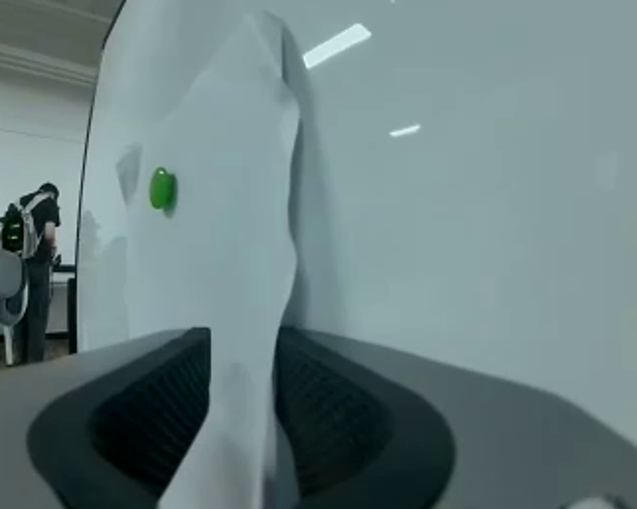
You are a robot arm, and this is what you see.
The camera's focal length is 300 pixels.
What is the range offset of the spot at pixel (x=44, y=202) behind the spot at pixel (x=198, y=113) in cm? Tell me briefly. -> About 158.1 cm.
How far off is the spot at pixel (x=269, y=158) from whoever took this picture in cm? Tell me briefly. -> Around 11.7 cm.
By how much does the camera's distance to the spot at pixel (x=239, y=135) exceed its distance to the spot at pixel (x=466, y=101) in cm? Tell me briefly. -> That's about 5.9 cm.
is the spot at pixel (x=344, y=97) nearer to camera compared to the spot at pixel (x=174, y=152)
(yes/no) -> yes
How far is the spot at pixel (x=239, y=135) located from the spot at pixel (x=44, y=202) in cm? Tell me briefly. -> It comes to 267.8 cm.
